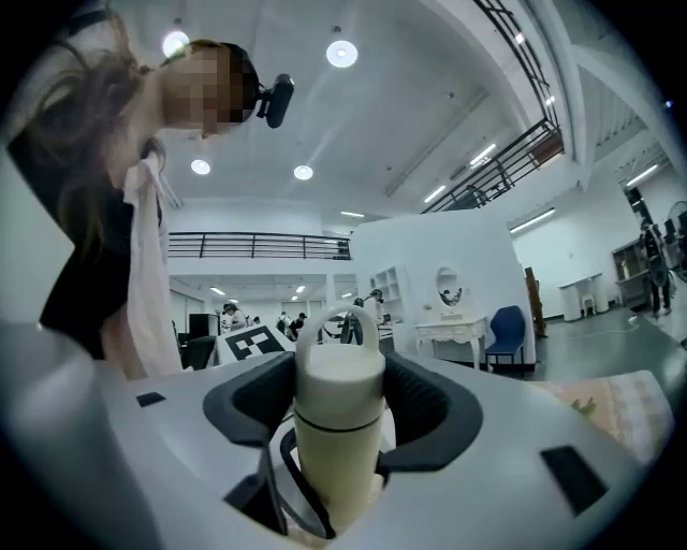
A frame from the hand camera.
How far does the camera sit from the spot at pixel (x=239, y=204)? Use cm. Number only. 496.4
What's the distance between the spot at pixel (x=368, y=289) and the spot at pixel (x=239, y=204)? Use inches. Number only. 205.8
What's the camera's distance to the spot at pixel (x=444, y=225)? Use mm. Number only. 2293
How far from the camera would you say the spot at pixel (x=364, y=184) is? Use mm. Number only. 5922
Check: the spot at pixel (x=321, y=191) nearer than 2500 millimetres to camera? No
